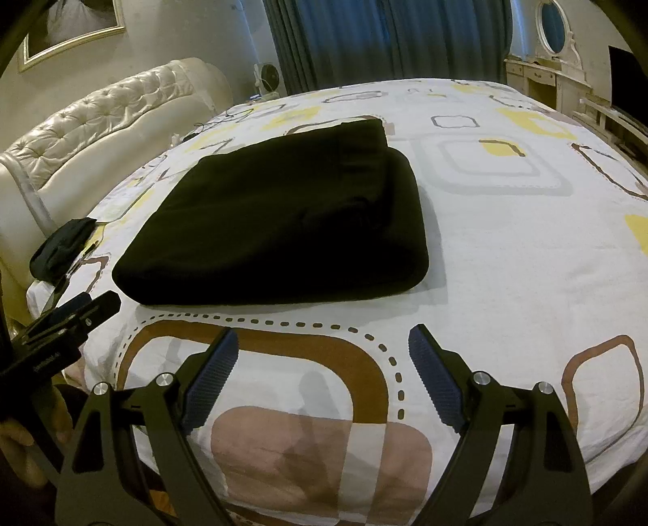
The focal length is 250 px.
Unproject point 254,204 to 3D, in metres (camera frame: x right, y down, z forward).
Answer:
(-0.061, -0.048, 0.203)

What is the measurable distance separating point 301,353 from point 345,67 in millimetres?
3101

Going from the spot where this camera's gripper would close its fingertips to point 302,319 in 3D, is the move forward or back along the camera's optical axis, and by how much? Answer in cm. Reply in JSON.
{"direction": "forward", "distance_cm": 4.3}

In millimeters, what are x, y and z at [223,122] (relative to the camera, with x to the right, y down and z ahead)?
(-557, -754, 1114)

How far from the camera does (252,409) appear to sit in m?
0.131

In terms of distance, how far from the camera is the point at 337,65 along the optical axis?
7.254 ft

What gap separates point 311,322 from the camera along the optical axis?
0.169m

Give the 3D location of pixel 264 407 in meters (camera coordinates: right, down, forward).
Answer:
(-0.038, 0.090, 0.131)

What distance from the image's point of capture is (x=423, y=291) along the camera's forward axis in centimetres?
16.9

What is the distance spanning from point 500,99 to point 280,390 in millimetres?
1103

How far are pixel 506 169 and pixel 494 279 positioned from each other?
0.727ft

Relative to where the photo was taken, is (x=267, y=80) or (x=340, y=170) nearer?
(x=340, y=170)

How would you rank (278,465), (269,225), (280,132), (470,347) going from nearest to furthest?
(278,465), (470,347), (269,225), (280,132)

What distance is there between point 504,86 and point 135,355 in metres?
1.888

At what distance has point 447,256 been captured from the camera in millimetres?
189

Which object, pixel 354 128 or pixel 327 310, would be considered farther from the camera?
pixel 354 128

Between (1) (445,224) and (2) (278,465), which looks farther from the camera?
(1) (445,224)

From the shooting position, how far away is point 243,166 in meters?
0.257

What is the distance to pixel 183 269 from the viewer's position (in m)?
0.177

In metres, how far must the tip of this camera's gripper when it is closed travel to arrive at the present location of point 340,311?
0.043

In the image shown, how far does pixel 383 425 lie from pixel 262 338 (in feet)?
0.332

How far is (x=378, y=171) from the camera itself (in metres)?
0.182

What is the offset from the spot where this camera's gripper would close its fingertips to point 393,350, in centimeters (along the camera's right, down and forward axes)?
(4.1, 1.9, 1.3)

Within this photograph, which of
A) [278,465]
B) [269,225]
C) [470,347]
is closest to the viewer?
[278,465]

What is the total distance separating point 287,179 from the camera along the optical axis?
0.719 ft

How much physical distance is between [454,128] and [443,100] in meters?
0.355

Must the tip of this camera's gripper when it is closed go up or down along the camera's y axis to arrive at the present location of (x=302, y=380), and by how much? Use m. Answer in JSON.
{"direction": "down", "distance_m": 0.037}
